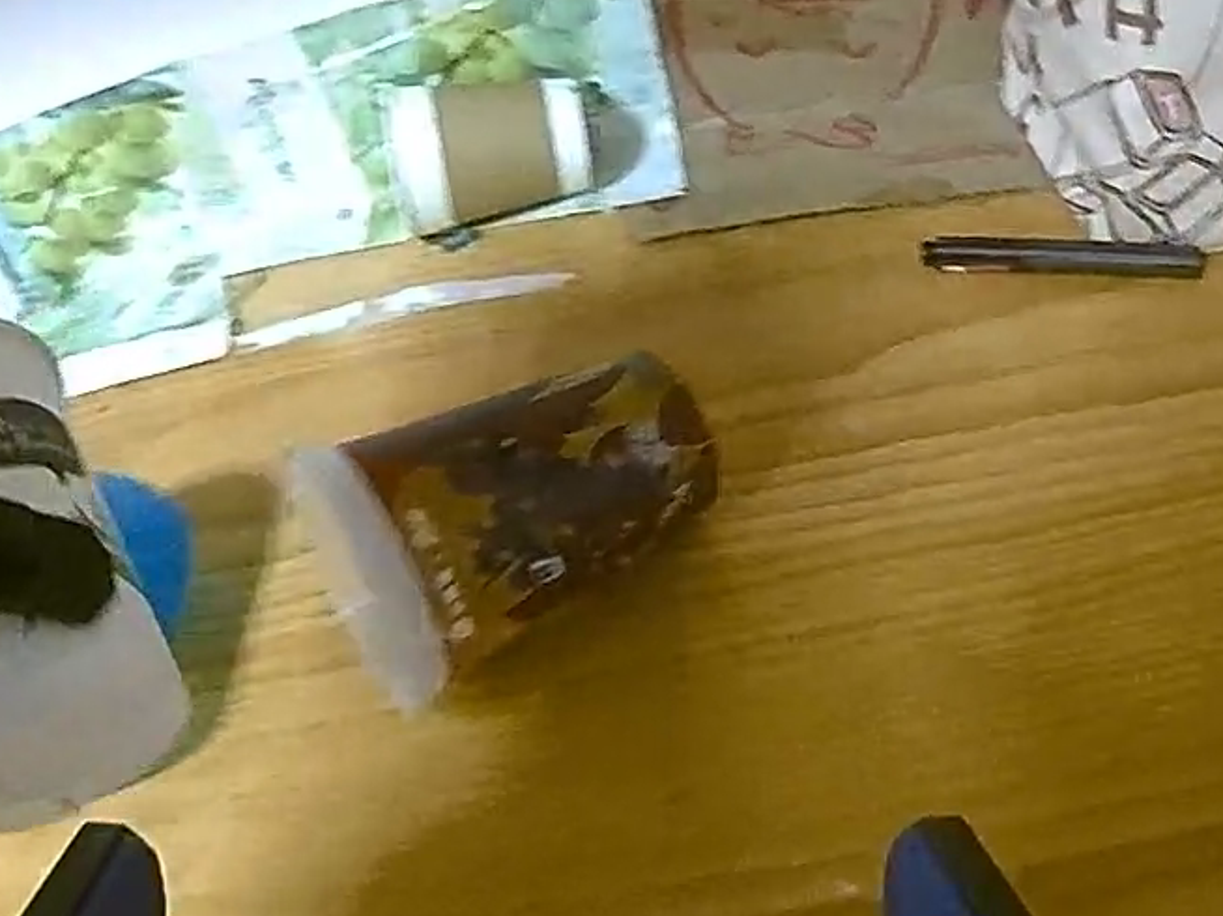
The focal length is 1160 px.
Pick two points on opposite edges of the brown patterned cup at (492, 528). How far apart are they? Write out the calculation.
Actual span ≈ 13.3 cm
Endpoints: (328, 593), (714, 442)
Apparent span = √((714 − 328)² + (593 − 442)²) = 414 px
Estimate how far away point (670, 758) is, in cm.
31.8
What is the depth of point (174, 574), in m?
0.380
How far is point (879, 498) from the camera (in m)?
0.358
